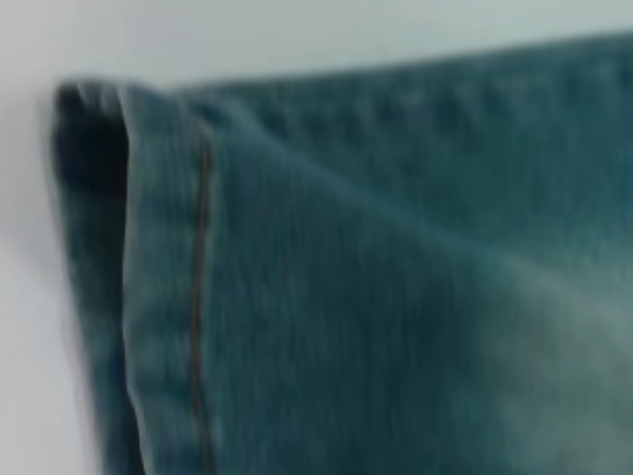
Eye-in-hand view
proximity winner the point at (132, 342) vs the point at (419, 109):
the point at (132, 342)
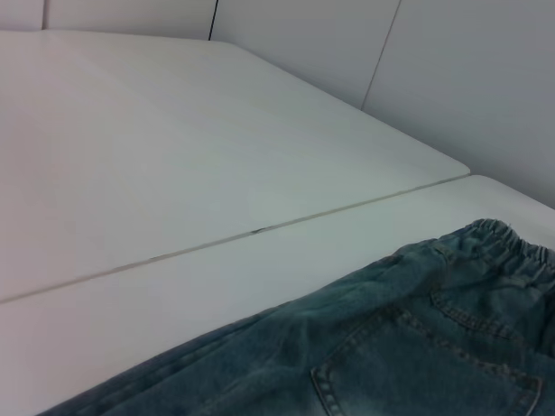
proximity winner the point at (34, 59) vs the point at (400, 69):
the point at (34, 59)
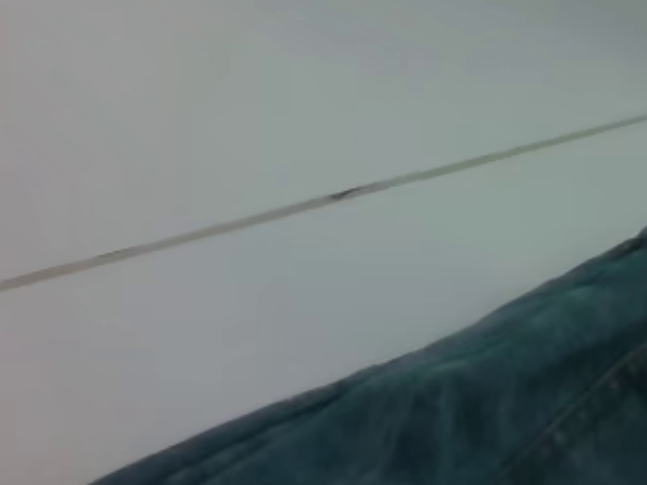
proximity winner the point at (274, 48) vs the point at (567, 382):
the point at (567, 382)
